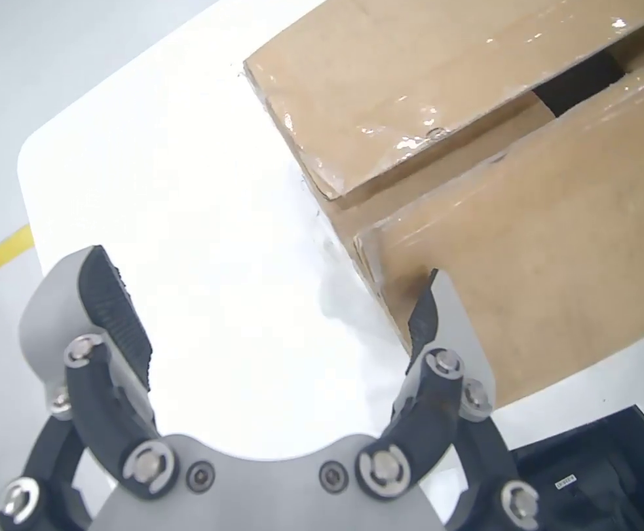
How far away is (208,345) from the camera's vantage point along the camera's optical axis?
0.353 metres

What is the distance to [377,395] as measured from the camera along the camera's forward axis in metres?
0.331

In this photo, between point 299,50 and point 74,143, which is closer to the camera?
point 299,50

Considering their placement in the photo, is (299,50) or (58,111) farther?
(58,111)

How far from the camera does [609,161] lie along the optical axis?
12.8 cm

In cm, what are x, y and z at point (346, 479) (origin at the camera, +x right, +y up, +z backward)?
(0.5, -4.1, -6.0)

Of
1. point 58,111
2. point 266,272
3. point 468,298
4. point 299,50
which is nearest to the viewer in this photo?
point 468,298

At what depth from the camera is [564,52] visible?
15.1 centimetres

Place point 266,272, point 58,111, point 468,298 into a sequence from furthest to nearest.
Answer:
1. point 58,111
2. point 266,272
3. point 468,298

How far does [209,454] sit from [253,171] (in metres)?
0.331

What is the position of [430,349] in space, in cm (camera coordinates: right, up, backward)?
(2.9, -2.2, -8.9)

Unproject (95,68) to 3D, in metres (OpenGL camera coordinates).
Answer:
(-0.898, 0.796, -1.079)

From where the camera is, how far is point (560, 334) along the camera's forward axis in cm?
15.7

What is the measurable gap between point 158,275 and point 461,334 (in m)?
0.358

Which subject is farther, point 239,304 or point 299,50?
point 239,304

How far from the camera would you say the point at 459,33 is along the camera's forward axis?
0.528ft

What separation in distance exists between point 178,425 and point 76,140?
1.347ft

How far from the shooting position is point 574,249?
0.144 m

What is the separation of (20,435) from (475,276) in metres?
1.722

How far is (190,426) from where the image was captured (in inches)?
13.88

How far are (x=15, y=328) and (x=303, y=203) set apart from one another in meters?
1.473

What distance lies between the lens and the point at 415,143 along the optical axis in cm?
15.9

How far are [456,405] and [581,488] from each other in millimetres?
816
